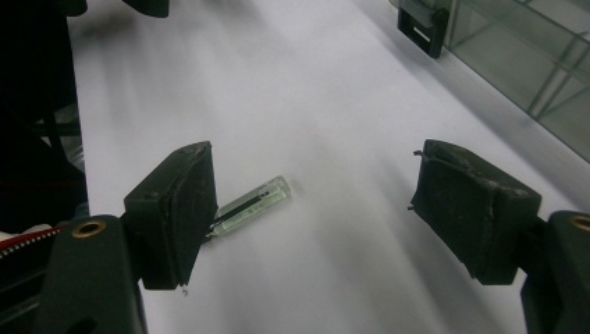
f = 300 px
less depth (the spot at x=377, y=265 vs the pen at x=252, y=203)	the spot at x=377, y=265
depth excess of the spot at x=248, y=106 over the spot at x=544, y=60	7 centimeters
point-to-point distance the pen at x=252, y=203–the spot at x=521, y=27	12 centimeters
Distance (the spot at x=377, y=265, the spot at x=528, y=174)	6 centimeters
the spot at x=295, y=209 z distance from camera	13 centimeters
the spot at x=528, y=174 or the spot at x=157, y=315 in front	the spot at x=528, y=174
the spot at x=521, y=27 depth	9 centimeters
